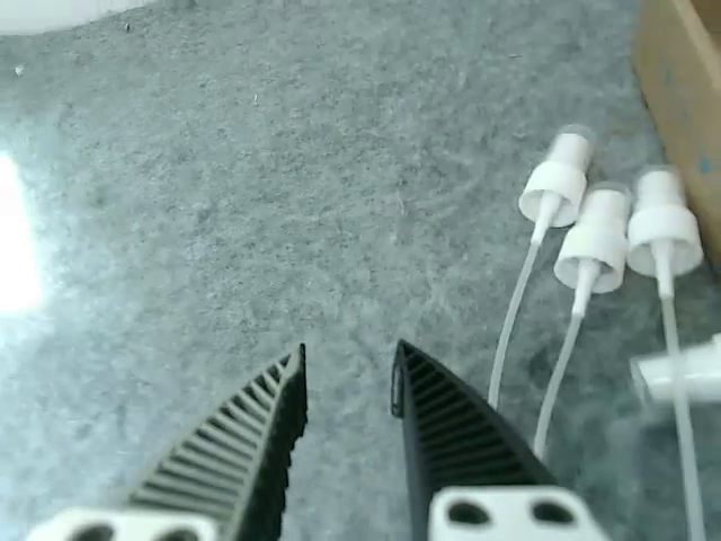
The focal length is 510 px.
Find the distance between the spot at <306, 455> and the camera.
19.7 centimeters
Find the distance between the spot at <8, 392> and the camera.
25.2 centimeters
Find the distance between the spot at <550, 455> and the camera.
17.3 centimeters
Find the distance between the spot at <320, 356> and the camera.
21.4 centimeters
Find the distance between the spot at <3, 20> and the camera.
47.7 centimeters
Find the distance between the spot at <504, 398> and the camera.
18.7 centimeters
